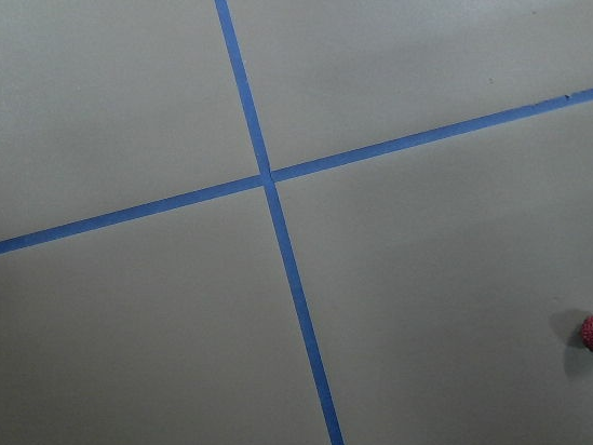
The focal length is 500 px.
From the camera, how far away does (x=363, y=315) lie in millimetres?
413

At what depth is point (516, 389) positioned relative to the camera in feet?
1.349

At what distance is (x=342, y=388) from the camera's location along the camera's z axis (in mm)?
407

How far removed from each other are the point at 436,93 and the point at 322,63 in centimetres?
10.0

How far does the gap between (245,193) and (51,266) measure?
17.0 cm

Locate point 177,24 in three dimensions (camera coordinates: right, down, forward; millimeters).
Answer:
(-101, -168, 429)

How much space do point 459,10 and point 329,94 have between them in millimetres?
135

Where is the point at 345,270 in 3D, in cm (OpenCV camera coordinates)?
(4.0, 4.0, 41.6)

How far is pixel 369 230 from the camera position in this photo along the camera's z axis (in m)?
0.419

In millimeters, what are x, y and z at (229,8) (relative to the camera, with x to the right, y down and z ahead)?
(-57, -183, 432)

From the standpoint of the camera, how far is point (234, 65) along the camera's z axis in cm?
42.8

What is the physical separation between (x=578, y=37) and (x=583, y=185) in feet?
0.423

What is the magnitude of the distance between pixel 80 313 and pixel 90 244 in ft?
0.186

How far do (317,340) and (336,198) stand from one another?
119mm

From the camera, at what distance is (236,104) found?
425 millimetres

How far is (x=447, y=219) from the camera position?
1.385 feet

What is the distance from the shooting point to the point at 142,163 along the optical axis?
16.44 inches

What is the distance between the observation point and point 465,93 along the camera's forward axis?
432 millimetres

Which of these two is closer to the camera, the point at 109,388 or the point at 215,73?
the point at 109,388
